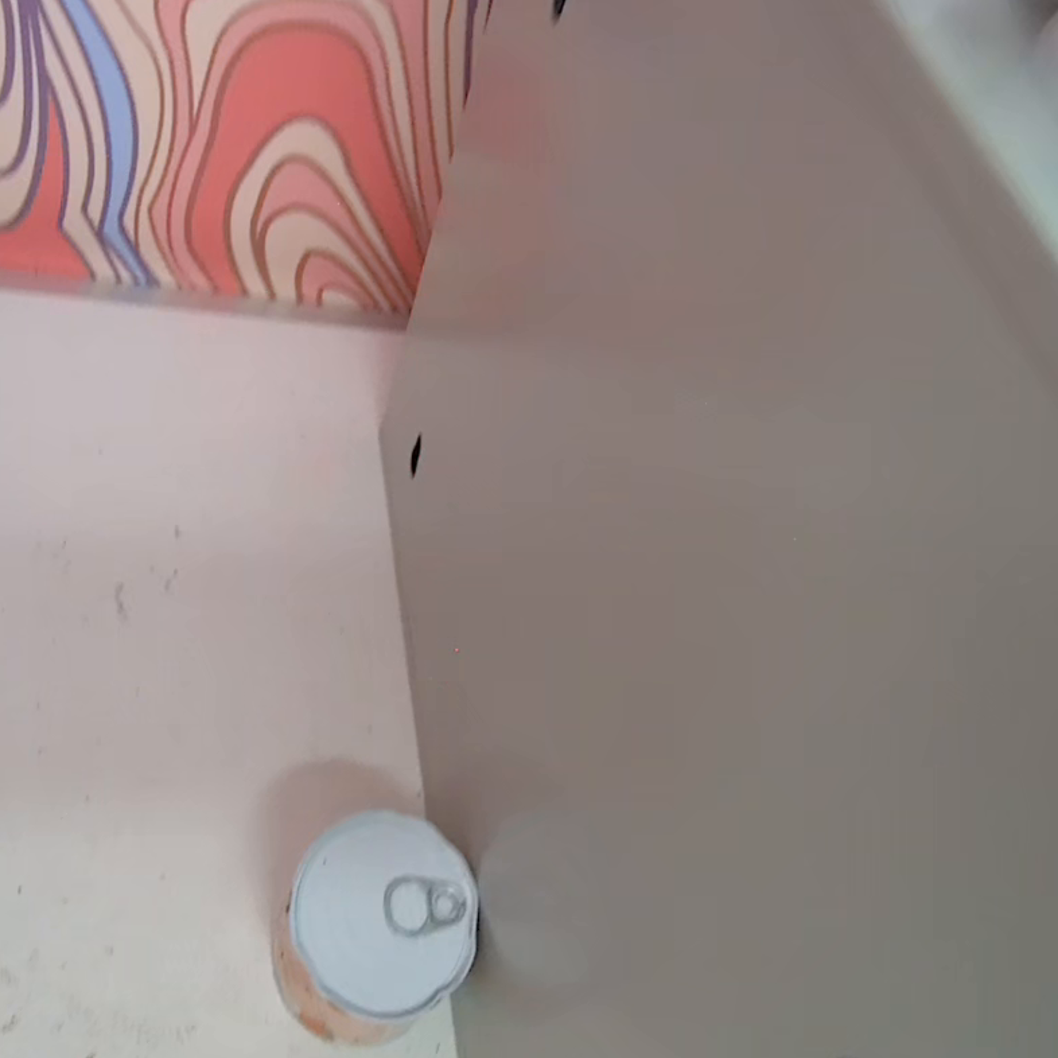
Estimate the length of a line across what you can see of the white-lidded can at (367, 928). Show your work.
Real size ≈ 7.7 cm
Opposite edges: (276, 928), (477, 928)
Size in the image = 477 - 276 = 201 px
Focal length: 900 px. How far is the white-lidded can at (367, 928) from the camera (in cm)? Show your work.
Distance = focal length × real size / size in the image = 900 × 7.7 / 201 = 34.5 cm
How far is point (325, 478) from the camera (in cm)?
53.0
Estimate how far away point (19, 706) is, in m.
0.419
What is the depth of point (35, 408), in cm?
50.7
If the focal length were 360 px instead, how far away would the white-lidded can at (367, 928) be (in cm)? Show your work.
Distance = focal length × real size / size in the image = 360 × 7.7 / 201 = 13.8 cm
